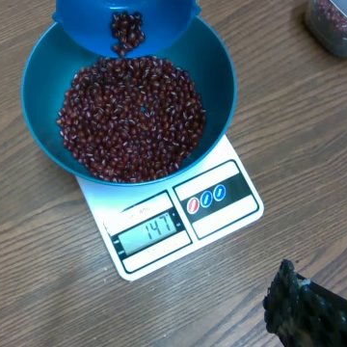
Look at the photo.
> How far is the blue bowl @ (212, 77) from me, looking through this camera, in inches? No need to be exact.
11 in
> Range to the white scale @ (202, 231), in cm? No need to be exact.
30 cm
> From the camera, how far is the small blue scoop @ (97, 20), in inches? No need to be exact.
10 in
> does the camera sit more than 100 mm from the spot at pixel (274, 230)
yes
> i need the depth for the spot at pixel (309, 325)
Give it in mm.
85 mm
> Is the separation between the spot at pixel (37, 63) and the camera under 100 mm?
no
